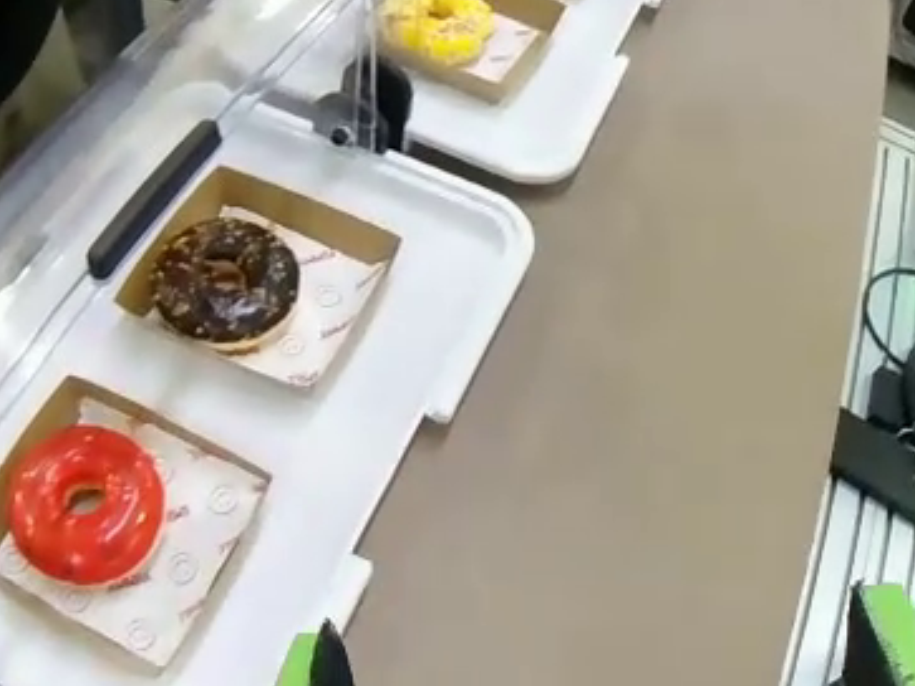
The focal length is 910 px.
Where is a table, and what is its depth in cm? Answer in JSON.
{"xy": [671, 372], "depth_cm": 61.4}
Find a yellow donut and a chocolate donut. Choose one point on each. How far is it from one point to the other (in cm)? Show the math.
Yellow donut: pixel (437, 21), depth ≈ 71.2 cm
Chocolate donut: pixel (230, 283), depth ≈ 54.7 cm
Difference in the image plane ≈ 25.5 cm
Depth difference = 71.2 - 54.7 = 16.5 cm
Straight-line distance = √(difference in the image plane² + depth difference²) = √(25.5² + 16.5²) = 30.4 cm
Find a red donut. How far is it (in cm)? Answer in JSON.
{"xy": [86, 503], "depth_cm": 46.1}
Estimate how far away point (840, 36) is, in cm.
87.6
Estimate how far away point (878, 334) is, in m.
0.862
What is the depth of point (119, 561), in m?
0.445
